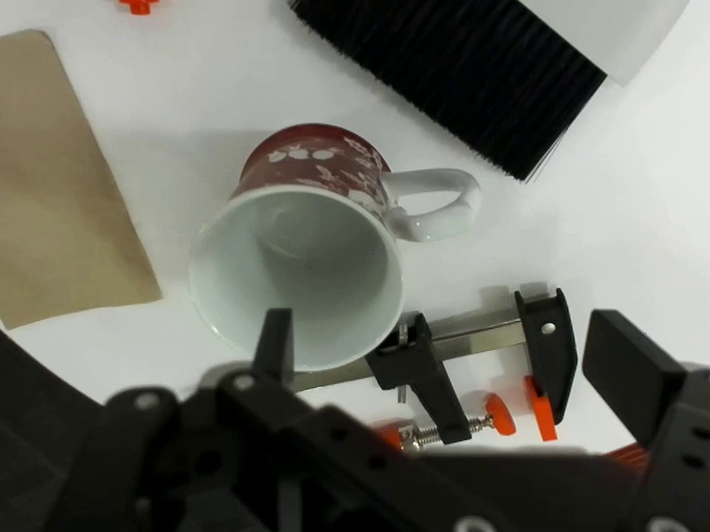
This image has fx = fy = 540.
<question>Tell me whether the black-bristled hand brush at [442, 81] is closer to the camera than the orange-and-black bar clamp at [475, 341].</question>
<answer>Yes</answer>
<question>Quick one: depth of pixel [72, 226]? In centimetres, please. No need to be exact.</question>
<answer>32 centimeters</answer>
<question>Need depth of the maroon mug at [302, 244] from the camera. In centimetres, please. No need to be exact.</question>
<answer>32 centimeters</answer>
